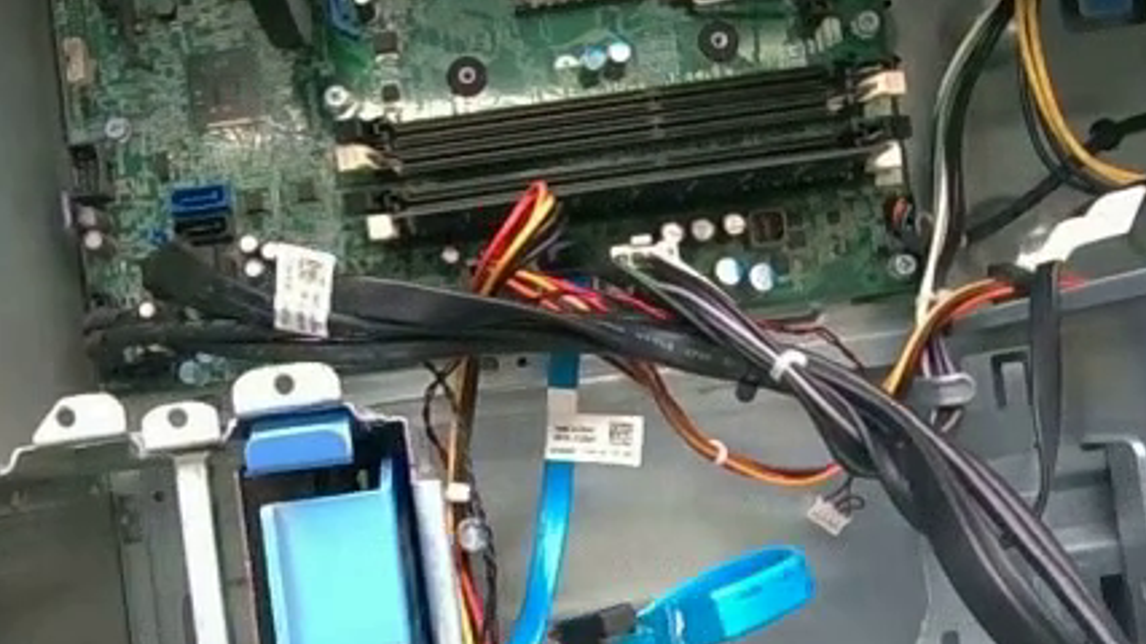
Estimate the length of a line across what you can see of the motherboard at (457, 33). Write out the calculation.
Physical size ≈ 24.5 cm
Endpoints: (58, 40), (893, 27)
Apparent size = sqrt((893 - 58)^2 + (40 - 27)^2) = 835 px
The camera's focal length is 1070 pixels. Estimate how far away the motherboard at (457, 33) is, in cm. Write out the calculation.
Depth = focal length * physical size / apparent size = 1070 * 24.5 / 835 = 31.4 cm
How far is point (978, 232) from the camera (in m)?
0.314
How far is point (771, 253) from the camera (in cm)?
31.0
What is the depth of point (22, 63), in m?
0.292
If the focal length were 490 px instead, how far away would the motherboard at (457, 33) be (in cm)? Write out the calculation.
Depth = focal length * physical size / apparent size = 490 * 24.5 / 835 = 14.4 cm
